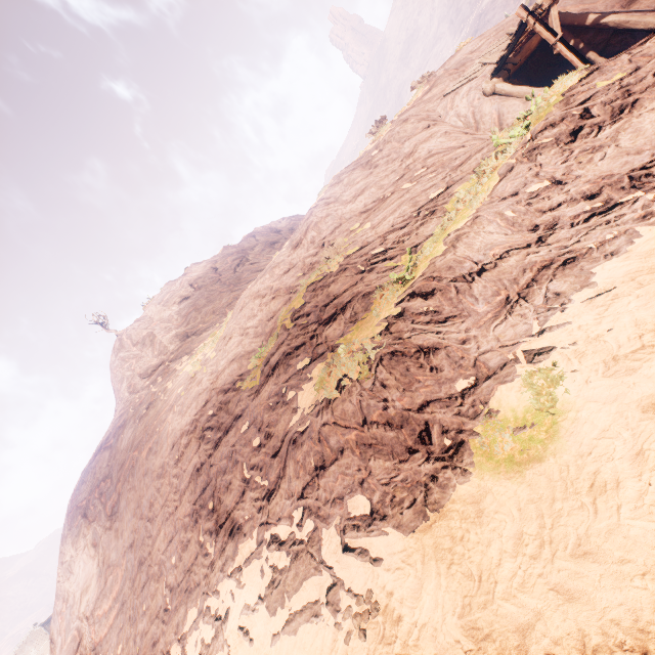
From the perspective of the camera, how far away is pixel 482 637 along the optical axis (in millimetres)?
3061

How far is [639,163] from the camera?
210 inches

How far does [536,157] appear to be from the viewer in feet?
21.8

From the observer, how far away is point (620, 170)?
5.48 meters

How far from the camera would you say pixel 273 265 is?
52.9 feet

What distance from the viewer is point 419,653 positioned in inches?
135

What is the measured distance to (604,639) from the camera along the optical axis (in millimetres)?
2322

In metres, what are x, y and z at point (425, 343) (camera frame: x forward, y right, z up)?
(6.11, 1.82, -0.30)

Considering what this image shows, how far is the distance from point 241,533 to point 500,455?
6626 millimetres

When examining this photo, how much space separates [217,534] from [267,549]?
335 cm

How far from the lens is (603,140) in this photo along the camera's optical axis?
19.5 ft

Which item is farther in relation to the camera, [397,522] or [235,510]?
[235,510]

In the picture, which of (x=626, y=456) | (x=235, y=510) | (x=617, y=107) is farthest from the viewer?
(x=235, y=510)

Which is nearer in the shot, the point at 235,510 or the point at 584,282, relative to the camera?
the point at 584,282

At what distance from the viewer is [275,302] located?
47.1ft

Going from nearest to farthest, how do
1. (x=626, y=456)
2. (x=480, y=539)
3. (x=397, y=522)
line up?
(x=626, y=456) → (x=480, y=539) → (x=397, y=522)

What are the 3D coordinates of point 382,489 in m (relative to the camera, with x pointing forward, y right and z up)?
(5.27, 0.88, -2.61)

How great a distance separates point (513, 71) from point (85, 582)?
3349 cm

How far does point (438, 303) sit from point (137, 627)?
15856mm

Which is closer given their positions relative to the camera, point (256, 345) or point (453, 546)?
point (453, 546)

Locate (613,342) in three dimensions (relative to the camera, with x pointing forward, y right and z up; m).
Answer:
(3.96, 3.46, -0.18)

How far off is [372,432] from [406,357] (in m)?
1.51

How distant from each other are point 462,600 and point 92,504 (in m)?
26.5
